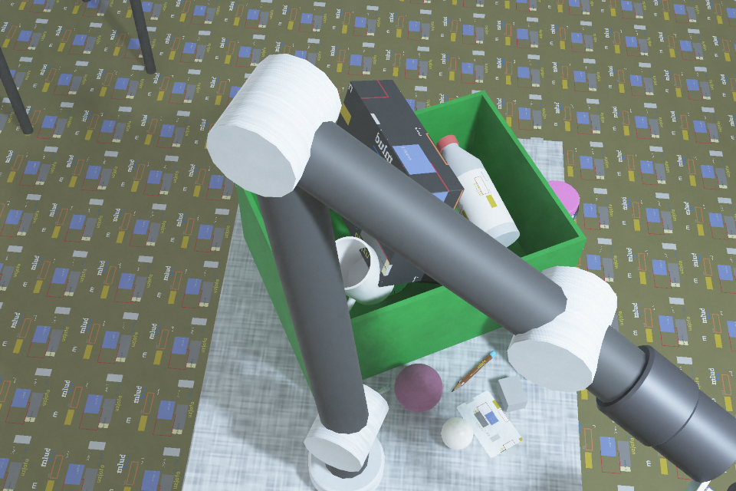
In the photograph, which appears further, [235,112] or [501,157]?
[501,157]

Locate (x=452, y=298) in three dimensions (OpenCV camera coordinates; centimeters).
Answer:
(11.2, 7.1, 122.7)

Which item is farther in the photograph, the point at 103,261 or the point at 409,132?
the point at 103,261

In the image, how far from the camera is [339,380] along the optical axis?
0.985m

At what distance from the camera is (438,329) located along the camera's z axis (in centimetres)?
128.2

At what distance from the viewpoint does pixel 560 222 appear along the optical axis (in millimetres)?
1292

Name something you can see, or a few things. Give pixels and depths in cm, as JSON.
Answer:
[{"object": "bottle", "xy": [478, 193], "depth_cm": 128.1}, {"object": "pencil", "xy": [474, 370], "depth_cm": 131.5}]

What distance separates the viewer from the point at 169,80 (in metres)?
2.613

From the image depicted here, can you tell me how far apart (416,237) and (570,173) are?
1.794 meters

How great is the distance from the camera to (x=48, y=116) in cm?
252.3

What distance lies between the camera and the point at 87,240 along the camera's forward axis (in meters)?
2.291

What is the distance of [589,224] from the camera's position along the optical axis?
235.9cm

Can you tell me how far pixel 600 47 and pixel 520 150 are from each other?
1.536 m

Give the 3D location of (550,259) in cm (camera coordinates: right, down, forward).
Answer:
(24.8, 1.9, 125.6)

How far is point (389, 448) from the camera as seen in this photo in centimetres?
125.2

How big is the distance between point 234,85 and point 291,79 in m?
1.959

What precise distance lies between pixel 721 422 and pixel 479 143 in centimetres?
74.2

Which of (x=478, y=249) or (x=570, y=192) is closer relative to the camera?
(x=478, y=249)
